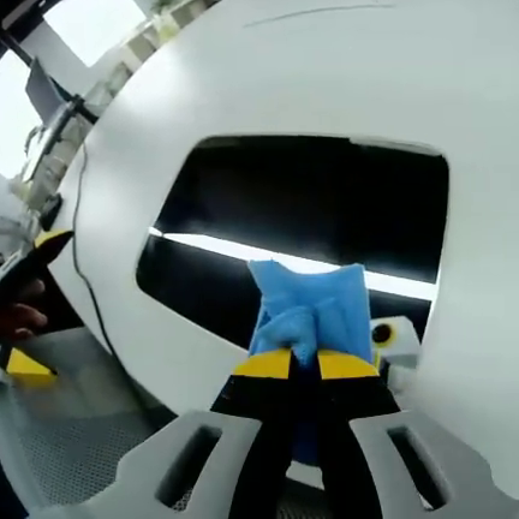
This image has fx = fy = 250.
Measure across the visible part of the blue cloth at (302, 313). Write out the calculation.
Actual size ≈ 5.4 cm
Edge pixels: (258, 313), (369, 313)
Size in the image = 369 - 258 = 111 px
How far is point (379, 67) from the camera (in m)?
0.205
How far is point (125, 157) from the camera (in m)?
0.309
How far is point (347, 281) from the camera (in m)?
0.122
